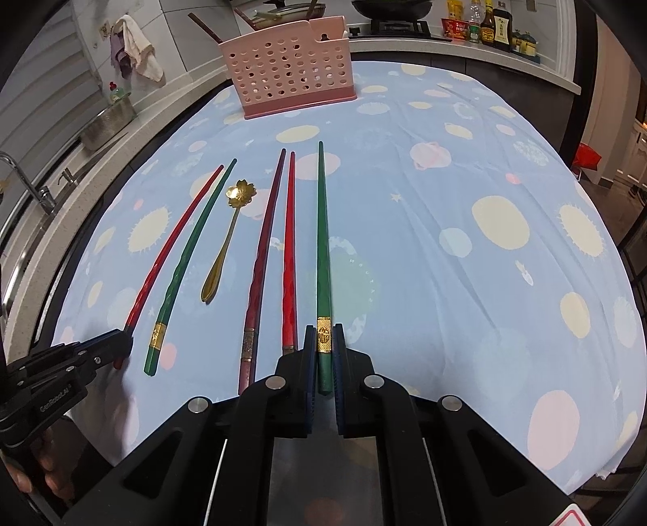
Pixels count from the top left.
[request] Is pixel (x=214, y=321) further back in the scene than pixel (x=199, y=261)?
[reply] no
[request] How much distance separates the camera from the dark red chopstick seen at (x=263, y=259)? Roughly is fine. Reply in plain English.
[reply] Approximately 17cm.
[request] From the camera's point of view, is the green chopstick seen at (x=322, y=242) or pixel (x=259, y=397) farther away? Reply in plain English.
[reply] The green chopstick seen at (x=322, y=242), by depth.
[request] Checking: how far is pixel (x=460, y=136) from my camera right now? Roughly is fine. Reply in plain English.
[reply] Close to 22cm.
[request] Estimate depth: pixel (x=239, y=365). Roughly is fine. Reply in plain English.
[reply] Pixel (x=239, y=365) sits about 13cm away.
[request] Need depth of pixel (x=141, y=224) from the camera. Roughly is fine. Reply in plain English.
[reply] It's roughly 23cm from the lens.
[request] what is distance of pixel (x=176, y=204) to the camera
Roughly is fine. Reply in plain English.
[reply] Looks like 23cm.
